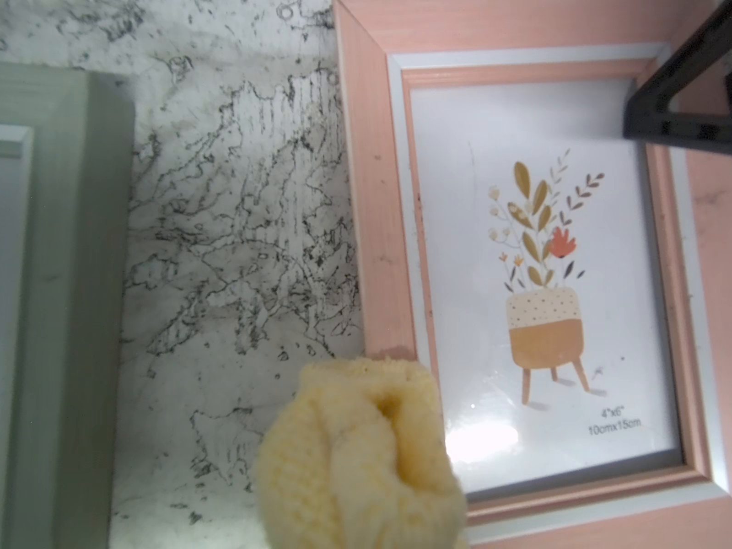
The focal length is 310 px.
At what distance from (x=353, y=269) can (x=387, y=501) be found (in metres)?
0.076

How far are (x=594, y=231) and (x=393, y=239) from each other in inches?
3.33

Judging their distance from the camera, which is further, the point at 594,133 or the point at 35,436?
the point at 594,133

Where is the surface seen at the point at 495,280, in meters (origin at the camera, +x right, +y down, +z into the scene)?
(0.054, 0.002, 0.125)

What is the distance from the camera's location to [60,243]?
100 mm

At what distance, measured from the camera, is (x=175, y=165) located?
0.121 meters

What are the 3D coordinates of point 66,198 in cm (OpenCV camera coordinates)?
(-9.5, -2.3, 10.1)

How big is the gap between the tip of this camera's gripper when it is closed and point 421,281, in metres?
0.059

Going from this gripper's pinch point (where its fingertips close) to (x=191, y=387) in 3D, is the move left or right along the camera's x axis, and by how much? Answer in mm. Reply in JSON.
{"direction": "left", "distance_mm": 70}

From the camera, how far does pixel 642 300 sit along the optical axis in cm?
12.4

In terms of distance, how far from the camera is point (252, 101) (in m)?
0.123

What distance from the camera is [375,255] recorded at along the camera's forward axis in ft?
0.386

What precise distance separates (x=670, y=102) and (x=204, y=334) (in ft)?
0.643

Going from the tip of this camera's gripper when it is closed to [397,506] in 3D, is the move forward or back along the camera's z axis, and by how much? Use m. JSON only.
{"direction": "back", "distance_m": 0.034}

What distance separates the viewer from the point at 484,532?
0.360ft

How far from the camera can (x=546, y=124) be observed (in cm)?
12.9

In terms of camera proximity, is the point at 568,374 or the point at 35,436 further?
the point at 568,374

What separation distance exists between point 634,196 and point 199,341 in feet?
0.607

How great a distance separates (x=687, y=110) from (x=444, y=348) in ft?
0.407

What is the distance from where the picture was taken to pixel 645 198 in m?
0.125

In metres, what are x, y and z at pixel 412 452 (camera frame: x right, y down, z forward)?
(0.011, 0.039, 0.071)

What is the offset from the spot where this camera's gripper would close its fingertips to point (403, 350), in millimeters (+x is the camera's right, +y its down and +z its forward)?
(11, -24, 21)

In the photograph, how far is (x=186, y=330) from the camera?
0.119 m

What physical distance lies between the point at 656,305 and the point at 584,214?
48 millimetres
